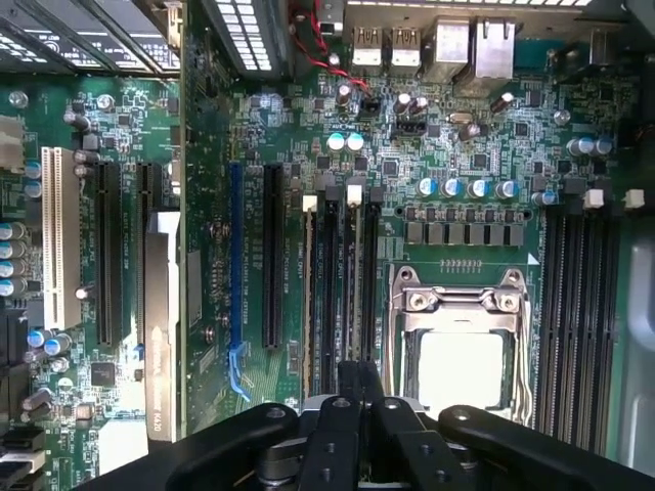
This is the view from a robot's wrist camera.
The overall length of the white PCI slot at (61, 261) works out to 84 mm.
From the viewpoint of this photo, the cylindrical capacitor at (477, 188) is 198 mm away.
